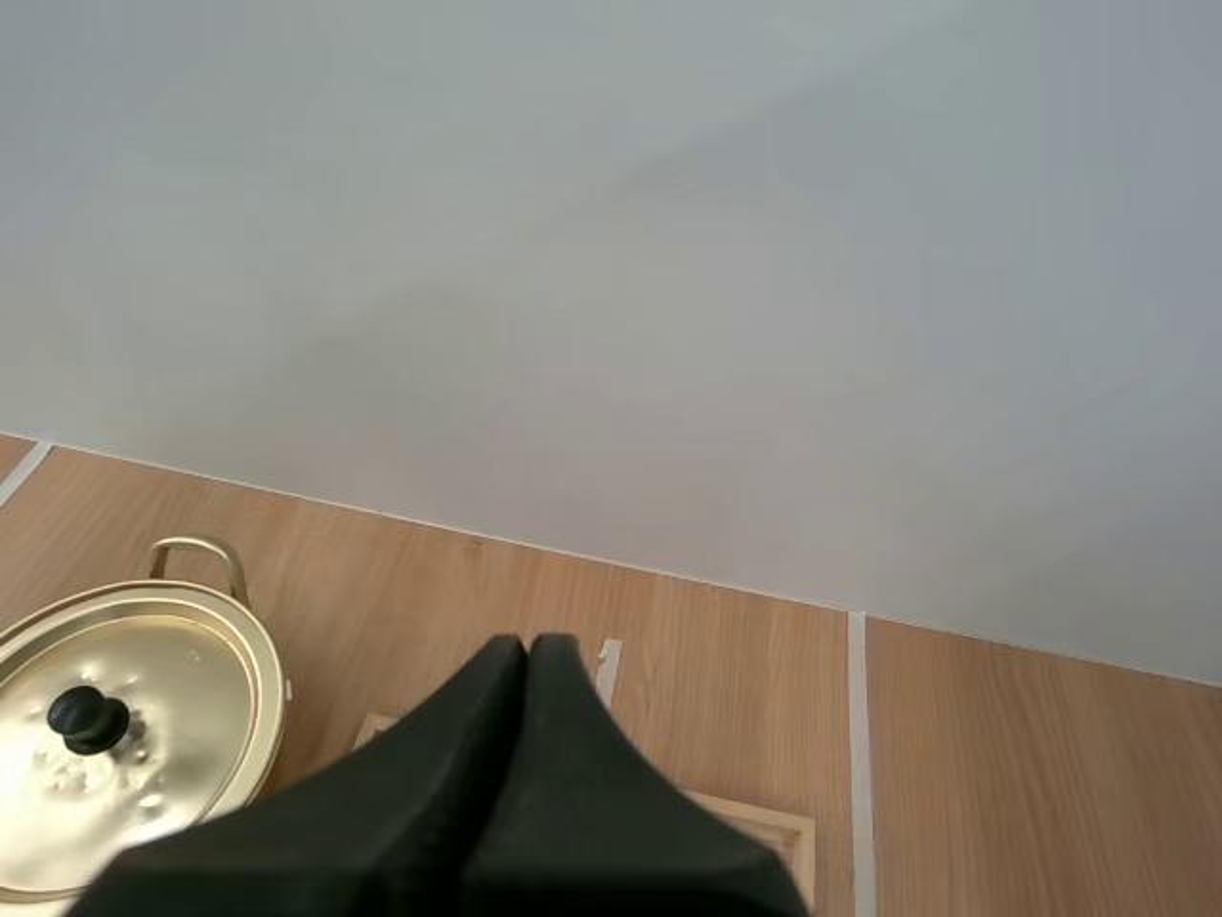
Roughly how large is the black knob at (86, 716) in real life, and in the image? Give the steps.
Actual span ~ 3.4 cm
Endpoints: (63, 693), (114, 744)
Span in pixels = sqrt((114 - 63)**2 + (744 - 693)**2) = 72 px
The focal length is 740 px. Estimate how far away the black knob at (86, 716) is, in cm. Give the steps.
Depth = focal length * actual span / span in pixels = 740 * 3.4 / 72 = 34.9 cm
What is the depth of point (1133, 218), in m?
0.281
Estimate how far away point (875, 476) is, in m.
0.416
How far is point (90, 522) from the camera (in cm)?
51.8
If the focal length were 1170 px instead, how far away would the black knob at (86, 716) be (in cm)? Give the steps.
Depth = focal length * actual span / span in pixels = 1170 * 3.4 / 72 = 55.2 cm
